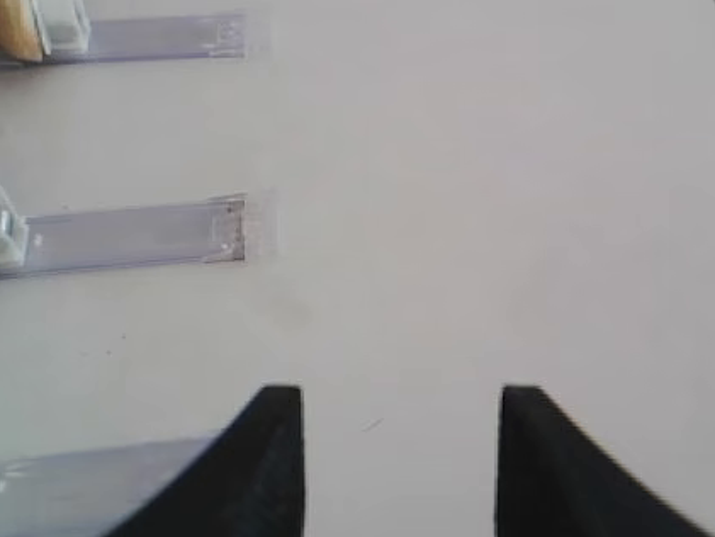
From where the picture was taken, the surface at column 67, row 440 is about 0.299 m away.
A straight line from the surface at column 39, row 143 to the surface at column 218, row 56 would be 0.098 m long.
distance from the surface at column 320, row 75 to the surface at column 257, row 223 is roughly 0.102 m
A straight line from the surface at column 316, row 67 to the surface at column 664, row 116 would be 0.177 m long.
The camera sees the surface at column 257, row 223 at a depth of 0.361 m.
